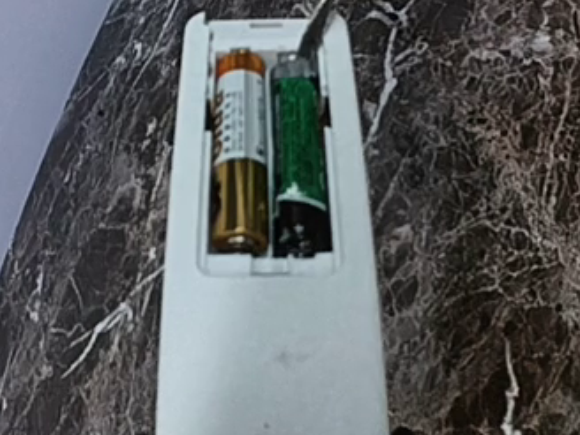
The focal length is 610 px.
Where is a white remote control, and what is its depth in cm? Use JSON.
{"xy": [273, 418], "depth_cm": 8.2}
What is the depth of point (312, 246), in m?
0.100
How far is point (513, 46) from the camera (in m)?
0.271
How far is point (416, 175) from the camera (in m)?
0.276
